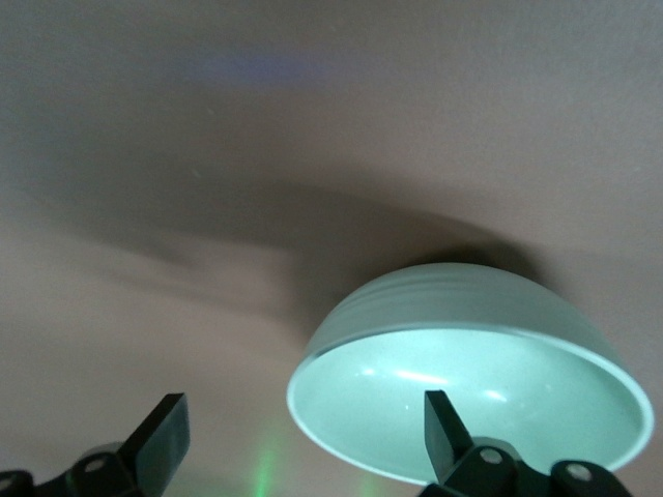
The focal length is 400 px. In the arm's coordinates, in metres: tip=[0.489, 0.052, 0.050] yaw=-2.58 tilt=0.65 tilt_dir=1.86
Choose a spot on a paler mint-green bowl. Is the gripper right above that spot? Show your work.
Paler mint-green bowl: at (532, 378)
Where the gripper would land: (315, 365)
Error right in the picture: about 0.100 m
Error up in the picture: about -0.019 m
Picture right, in the arm's axes = (cos(yaw), sin(yaw)) = (cos(-2.58), sin(-2.58)) = (-0.846, -0.533)
Picture up, in the arm's axes = (-sin(yaw), cos(yaw)) = (0.533, -0.846)
Move = error right * picture right + error up * picture up = 0.100 * (-0.846, -0.533) + (-0.019) * (0.533, -0.846) = (-0.095, -0.037) m
Goal = tip + move = (0.489, 0.052) + (-0.095, -0.037) = (0.394, 0.015) m
Distance to move = sqrt((-0.095)^2 + (-0.037)^2) = 0.102 m
Lined up (within 0.02 m)? 0.102 >= 0.02, so no
